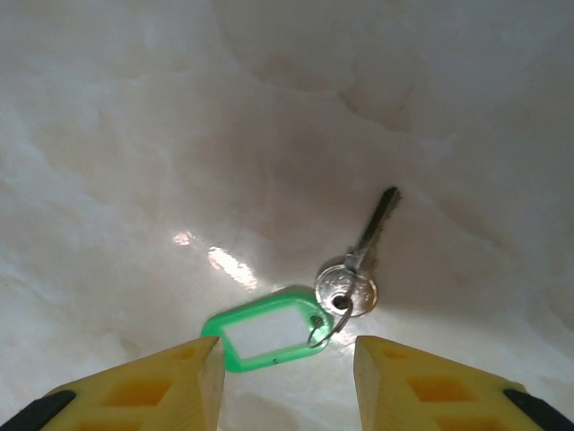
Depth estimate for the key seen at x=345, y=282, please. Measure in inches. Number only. 4.1
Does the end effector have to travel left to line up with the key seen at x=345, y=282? Nope.
